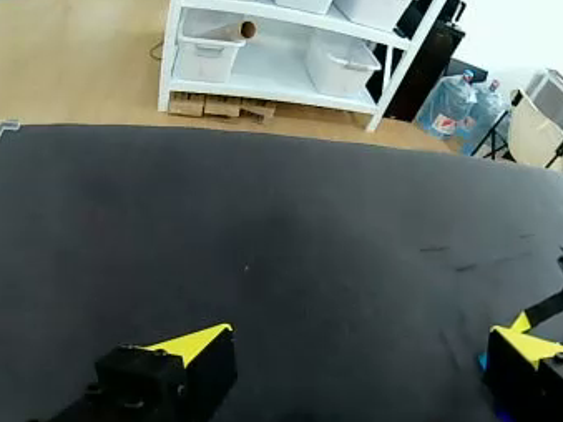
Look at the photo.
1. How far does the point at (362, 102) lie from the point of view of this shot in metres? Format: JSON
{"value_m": 1.75}
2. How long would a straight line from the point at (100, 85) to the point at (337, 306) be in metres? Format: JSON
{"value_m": 1.81}
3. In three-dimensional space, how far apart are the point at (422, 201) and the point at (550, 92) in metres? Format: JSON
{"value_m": 3.17}
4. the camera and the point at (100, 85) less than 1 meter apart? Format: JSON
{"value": false}
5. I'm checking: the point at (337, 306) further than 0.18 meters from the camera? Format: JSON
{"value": true}
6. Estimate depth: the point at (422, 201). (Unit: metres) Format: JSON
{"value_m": 0.44}
